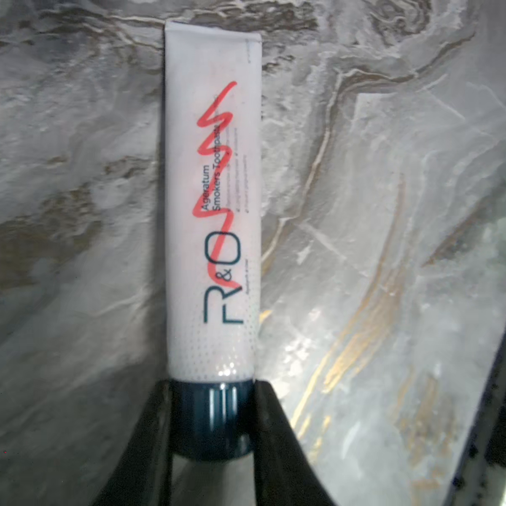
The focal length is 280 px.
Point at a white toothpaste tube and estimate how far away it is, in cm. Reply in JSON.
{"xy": [212, 57], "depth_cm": 12.1}
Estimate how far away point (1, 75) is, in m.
0.127
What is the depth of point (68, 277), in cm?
11.2
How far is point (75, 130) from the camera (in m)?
0.126
